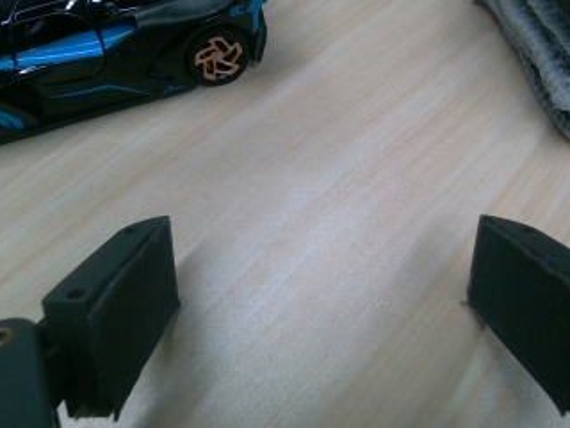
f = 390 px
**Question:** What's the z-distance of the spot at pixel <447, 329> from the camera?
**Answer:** Around 99 millimeters

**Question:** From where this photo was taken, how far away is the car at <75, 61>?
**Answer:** Around 115 millimeters

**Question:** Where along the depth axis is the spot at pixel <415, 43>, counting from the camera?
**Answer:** Around 153 millimeters

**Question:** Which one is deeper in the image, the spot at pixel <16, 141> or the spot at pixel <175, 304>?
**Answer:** The spot at pixel <16, 141>

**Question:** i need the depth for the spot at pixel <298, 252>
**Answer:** Around 109 millimeters

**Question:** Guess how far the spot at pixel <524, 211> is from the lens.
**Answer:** Around 116 millimeters

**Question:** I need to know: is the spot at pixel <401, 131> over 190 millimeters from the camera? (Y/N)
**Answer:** N

